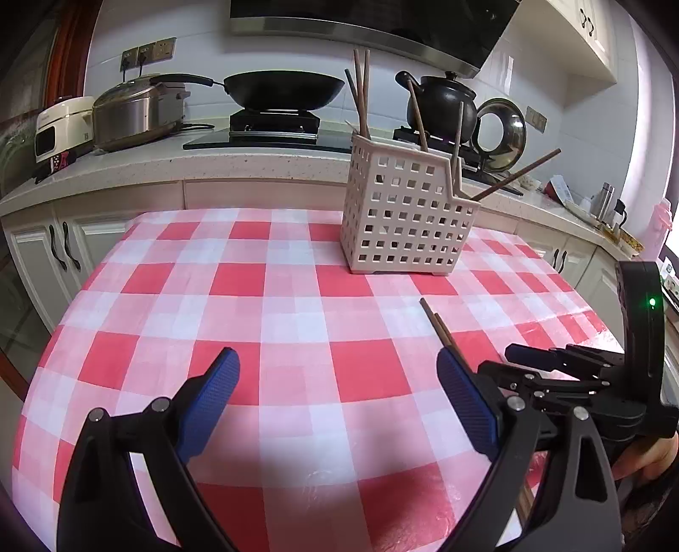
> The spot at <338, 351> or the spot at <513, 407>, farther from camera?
The spot at <338, 351>.
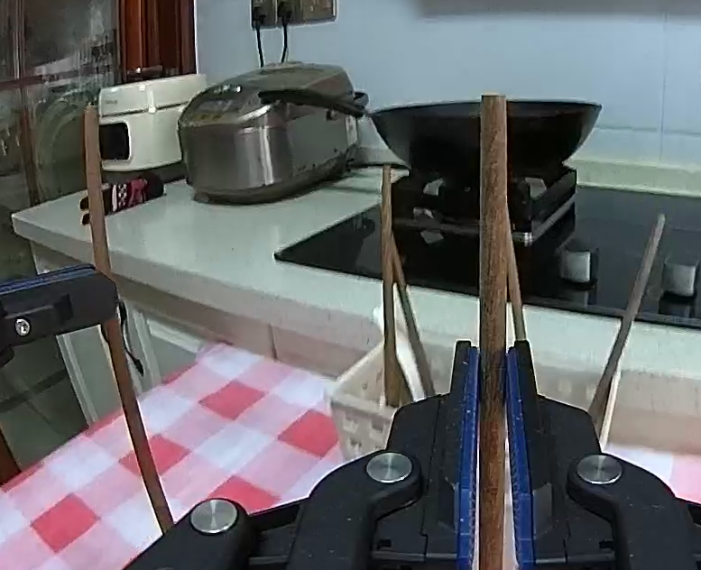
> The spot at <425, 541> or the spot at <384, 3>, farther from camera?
The spot at <384, 3>.
